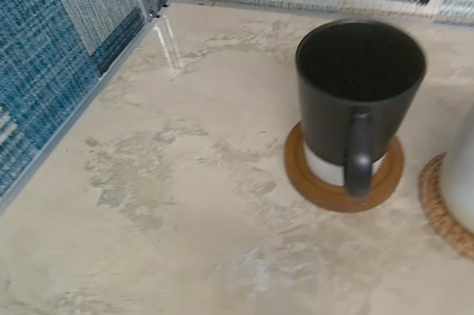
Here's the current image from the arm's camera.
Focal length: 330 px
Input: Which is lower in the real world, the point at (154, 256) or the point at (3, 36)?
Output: point at (154, 256)
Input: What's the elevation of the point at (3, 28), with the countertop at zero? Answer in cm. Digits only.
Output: 8.0
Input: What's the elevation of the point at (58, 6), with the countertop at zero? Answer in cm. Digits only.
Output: 6.0
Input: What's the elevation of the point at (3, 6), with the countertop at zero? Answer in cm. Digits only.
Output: 9.5
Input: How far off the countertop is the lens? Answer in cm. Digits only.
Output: 25.5
